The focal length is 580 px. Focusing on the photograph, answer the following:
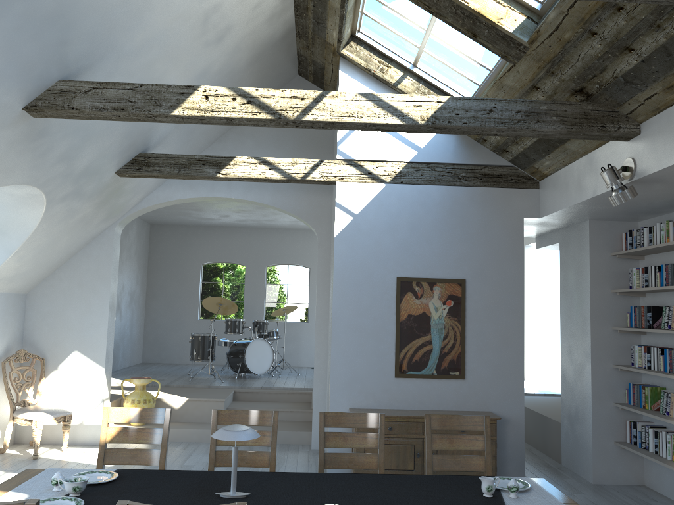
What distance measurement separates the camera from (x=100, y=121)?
512 cm

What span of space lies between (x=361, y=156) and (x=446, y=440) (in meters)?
3.25

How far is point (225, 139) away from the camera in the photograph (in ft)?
24.7

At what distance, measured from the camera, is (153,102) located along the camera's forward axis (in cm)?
426

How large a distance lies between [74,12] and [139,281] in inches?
342

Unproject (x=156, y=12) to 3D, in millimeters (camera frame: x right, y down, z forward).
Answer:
(-1361, -1814, 4413)

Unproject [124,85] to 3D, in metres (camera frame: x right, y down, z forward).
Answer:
(-1.55, -1.22, 4.26)

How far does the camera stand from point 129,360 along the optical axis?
1141 cm

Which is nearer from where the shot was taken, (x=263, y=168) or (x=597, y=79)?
(x=597, y=79)

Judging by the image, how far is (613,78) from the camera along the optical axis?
4.10 m

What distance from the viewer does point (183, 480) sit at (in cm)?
325

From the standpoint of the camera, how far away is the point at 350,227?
20.4 ft

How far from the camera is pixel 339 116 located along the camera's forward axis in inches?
170

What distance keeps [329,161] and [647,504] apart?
4.54 m

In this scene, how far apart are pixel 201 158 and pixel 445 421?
3771 mm

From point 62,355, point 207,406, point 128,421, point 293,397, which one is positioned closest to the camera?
point 128,421

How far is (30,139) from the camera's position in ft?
15.1

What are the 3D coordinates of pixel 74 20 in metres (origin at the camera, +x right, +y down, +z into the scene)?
(-1.73, -1.53, 3.84)

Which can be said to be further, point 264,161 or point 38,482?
point 264,161

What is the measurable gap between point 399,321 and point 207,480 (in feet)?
10.6

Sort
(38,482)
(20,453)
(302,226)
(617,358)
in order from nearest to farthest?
(38,482)
(617,358)
(20,453)
(302,226)

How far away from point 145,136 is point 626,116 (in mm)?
4446

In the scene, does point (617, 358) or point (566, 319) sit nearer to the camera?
point (617, 358)
